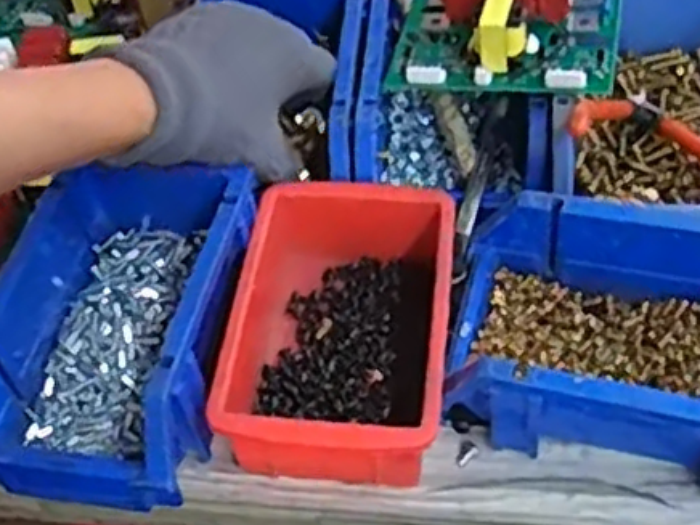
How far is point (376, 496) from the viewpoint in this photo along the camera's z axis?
418mm

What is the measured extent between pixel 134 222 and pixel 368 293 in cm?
13.2

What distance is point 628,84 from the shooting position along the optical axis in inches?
21.59

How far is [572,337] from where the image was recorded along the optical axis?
441mm

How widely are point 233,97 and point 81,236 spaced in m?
0.11

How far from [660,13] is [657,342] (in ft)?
0.72

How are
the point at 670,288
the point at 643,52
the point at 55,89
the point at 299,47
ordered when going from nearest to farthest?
the point at 55,89, the point at 670,288, the point at 299,47, the point at 643,52

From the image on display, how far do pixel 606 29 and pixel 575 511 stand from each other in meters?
0.26

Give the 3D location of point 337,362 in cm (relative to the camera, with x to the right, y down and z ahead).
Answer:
(-0.6, 4.9, 45.6)

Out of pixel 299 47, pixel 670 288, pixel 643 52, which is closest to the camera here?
pixel 670 288

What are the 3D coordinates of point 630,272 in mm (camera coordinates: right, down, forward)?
(133, 5, 437)

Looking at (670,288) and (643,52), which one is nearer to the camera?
(670,288)

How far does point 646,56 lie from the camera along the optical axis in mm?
556

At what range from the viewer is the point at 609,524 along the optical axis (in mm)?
399

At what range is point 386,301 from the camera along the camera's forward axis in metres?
0.48

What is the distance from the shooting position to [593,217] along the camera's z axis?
16.38 inches

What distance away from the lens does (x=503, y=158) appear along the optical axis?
516 mm

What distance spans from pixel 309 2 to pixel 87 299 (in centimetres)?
22.9

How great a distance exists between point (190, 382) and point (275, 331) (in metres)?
0.08

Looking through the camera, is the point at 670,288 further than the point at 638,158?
No

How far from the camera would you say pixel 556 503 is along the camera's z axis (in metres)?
0.41

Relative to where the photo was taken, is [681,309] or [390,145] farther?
[390,145]

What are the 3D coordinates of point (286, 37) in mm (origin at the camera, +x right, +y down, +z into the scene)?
(-33, -118, 490)
